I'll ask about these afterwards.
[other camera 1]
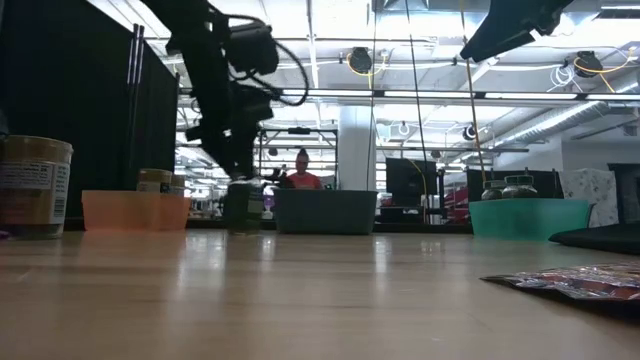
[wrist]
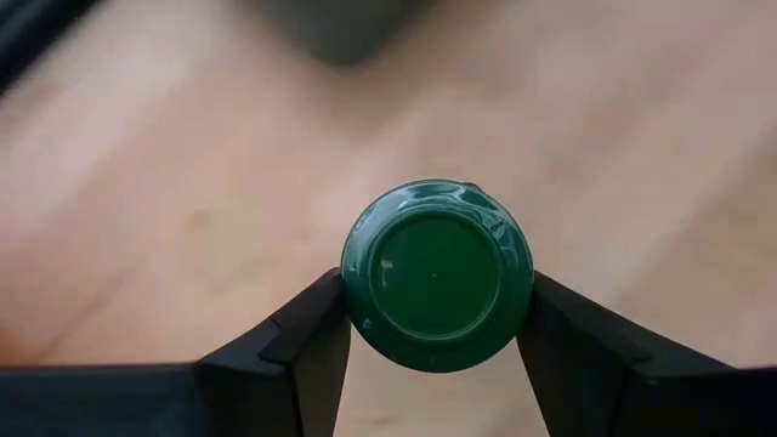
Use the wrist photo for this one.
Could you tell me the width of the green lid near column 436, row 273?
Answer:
It's about 43 mm across.
